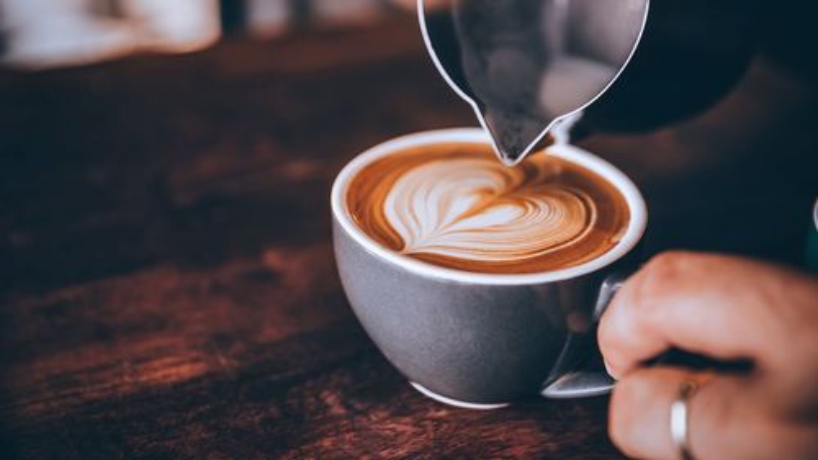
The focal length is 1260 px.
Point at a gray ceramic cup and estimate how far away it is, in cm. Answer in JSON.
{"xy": [481, 306], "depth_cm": 35.3}
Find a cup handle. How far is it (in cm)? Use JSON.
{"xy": [589, 375], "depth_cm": 38.1}
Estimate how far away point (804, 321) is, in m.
0.303
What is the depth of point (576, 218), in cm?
40.4
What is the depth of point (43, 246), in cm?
46.0
